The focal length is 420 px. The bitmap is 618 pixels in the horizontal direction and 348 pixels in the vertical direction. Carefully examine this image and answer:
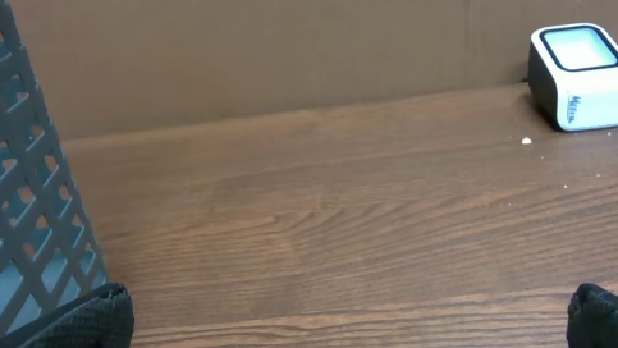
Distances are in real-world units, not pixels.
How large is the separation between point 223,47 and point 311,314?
16.75 inches

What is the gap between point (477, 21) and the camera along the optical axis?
0.55 meters

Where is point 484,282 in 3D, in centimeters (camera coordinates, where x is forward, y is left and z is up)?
(29.8, -12.9, -8.0)

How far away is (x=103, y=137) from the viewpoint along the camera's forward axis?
66.5 cm

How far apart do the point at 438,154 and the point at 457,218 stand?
114mm

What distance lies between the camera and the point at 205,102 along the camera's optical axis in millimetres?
646

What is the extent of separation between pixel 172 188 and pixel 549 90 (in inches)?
17.77

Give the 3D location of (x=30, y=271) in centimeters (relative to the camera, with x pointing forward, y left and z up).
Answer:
(22.1, 14.0, -4.9)

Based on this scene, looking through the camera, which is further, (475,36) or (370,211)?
(475,36)

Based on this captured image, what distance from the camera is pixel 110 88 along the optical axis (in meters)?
0.65

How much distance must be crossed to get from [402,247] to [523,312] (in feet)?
0.34

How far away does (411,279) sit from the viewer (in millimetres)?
314

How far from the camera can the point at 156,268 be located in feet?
1.25

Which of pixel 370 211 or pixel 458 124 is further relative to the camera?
pixel 458 124

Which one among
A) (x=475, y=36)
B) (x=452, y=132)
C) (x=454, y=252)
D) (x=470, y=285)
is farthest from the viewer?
(x=475, y=36)

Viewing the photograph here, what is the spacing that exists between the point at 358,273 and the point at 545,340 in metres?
0.14

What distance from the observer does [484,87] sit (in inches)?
23.25

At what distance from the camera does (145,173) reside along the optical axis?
53.9 cm

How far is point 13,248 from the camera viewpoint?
20.9cm

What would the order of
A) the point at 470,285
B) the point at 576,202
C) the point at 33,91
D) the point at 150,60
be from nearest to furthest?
the point at 33,91
the point at 470,285
the point at 576,202
the point at 150,60

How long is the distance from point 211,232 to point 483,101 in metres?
0.39

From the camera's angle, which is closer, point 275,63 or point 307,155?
point 307,155

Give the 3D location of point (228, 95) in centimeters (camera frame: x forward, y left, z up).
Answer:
(63.6, 12.0, 11.9)
